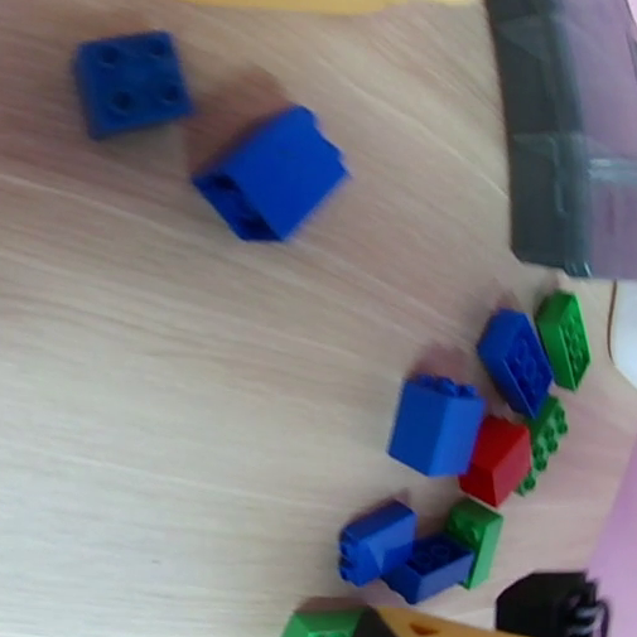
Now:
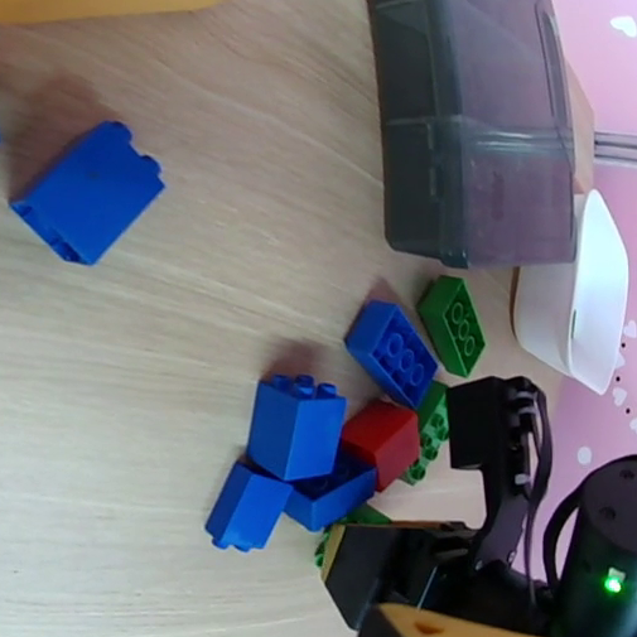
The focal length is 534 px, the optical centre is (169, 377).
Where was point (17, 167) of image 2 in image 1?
[196, 143]
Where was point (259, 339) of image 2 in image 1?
[406, 338]
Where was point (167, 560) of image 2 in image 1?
[302, 557]
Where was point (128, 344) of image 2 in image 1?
[293, 331]
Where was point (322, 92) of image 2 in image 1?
[458, 105]
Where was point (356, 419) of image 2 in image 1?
[480, 425]
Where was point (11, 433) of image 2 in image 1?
[174, 413]
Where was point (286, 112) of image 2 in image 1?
[431, 121]
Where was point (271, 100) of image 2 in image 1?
[418, 107]
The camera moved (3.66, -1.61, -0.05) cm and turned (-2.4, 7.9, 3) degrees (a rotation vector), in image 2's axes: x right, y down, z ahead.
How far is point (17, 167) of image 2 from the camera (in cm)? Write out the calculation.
Same point in image 1: (196, 143)
Lens distortion: too large to triangulate
Depth by eye ~ 17.6 cm
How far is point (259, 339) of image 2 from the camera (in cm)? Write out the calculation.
Same point in image 1: (406, 338)
Lens distortion: too large to triangulate
Depth by eye ~ 24.7 cm
